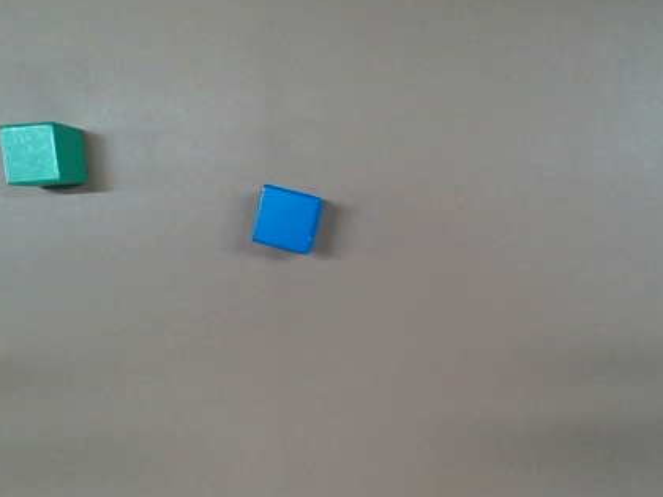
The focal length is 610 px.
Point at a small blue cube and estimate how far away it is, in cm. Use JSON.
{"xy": [286, 221], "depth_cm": 51.0}
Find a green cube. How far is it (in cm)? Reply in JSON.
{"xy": [44, 153], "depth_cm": 51.5}
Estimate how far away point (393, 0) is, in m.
0.526
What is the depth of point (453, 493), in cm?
60.0
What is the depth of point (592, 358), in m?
0.570
